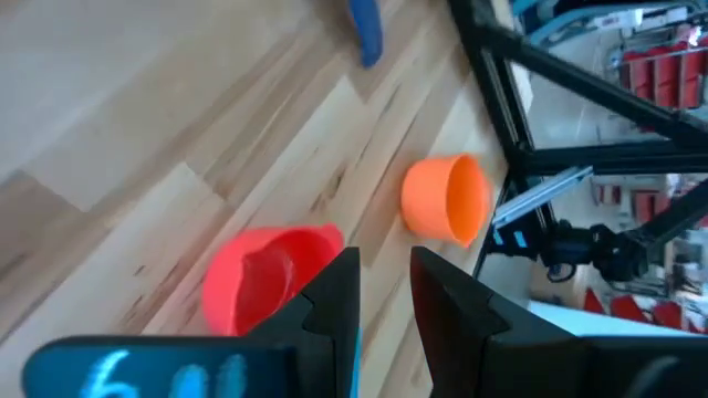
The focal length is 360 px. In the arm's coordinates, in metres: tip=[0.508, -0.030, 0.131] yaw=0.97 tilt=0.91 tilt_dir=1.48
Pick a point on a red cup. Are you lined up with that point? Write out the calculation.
Red cup: at (269, 261)
Where the gripper would land if lowered vertically: (193, 244)
Gap right in the picture ≈ 0.049 m
Gap up in the picture ≈ -0.014 m
Picture right, in the arm's axes = (cos(yaw), sin(yaw)) = (cos(0.97), sin(0.97)) = (0.565, 0.825)
Picture up, in the arm's axes = (-sin(yaw), cos(yaw)) = (-0.825, 0.565)
Move = gap right · picture right + gap up · picture up = 0.049 · (0.565, 0.825) + (-0.014) · (-0.825, 0.565) = (0.039, 0.033) m
Target = tip + move = (0.508, -0.030) + (0.039, 0.033) = (0.547, 0.003) m
Length of the move = √(0.039² + 0.033²) = 0.051 m
Lined up (within 0.02 m)? 0.051 ≥ 0.02, so no
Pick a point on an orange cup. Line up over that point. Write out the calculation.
Orange cup: at (434, 211)
Where the gripper would land if lowered vertically: (193, 244)
Gap right in the picture ≈ 0.197 m
Gap up in the picture ≈ 0.021 m
Picture right, in the arm's axes = (cos(yaw), sin(yaw)) = (cos(0.97), sin(0.97)) = (0.565, 0.825)
Picture up, in the arm's axes = (-sin(yaw), cos(yaw)) = (-0.825, 0.565)
Move = gap right · picture right + gap up · picture up = 0.197 · (0.565, 0.825) + 0.021 · (-0.825, 0.565) = (0.094, 0.174) m
Target = tip + move = (0.508, -0.030) + (0.094, 0.174) = (0.602, 0.144) m
Length of the move = √(0.094² + 0.174²) = 0.198 m
Lined up before the move (within 0.02 m)? 0.198 ≥ 0.02, so no
